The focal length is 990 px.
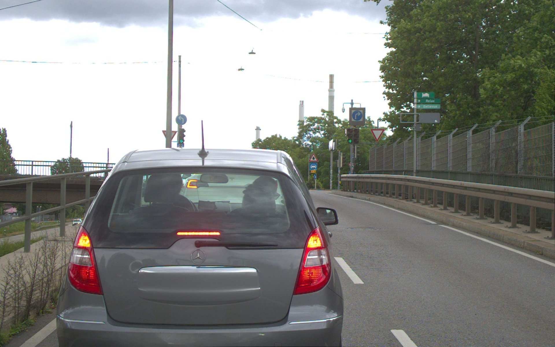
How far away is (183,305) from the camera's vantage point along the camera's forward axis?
5.79 m

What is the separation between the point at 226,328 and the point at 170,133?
48.7 metres

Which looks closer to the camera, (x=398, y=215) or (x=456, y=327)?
(x=456, y=327)

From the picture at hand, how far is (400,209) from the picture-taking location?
29.2 meters

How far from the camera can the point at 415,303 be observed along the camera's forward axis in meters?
10.5

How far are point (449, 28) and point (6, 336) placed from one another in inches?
1136

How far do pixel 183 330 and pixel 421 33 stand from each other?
32.0m

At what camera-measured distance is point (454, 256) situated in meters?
15.3

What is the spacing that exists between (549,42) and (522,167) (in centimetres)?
1116

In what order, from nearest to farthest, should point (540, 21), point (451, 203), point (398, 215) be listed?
point (398, 215) → point (451, 203) → point (540, 21)

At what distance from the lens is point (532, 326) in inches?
362

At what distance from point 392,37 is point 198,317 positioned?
31389 millimetres

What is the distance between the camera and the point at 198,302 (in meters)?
5.72

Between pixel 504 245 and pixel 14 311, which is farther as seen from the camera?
pixel 504 245

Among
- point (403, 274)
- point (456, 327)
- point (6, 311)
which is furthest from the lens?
point (403, 274)

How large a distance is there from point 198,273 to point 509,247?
12.2m

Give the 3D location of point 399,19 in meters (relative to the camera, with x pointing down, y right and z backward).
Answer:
(-6.82, 5.66, -45.16)

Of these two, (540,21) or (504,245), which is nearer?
(504,245)

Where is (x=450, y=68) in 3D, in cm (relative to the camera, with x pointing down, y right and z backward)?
(-447, 777, -4406)

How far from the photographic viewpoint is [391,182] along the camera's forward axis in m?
36.5

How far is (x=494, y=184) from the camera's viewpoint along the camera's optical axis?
969 inches

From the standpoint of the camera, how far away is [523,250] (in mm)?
16383

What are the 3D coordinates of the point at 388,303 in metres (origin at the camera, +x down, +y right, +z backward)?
(1.41, 1.20, -10.53)
